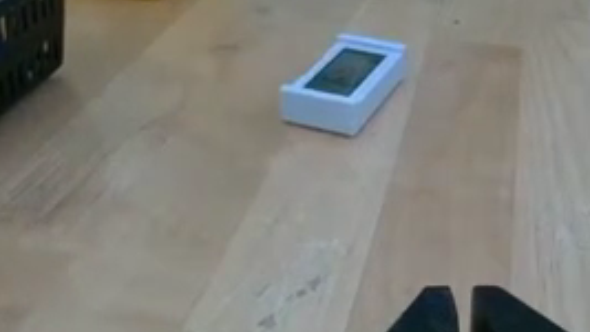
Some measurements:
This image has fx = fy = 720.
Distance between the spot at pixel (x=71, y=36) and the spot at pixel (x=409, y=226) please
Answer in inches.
roughly 9.0in
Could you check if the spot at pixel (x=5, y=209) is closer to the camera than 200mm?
no
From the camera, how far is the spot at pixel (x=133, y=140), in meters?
Roughly 0.304m from the viewpoint.
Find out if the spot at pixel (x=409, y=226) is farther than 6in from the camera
yes
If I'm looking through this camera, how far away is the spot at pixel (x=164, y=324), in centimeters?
The camera is 21.7cm from the spot at pixel (x=164, y=324).
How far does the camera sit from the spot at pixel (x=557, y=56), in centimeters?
35.6cm.
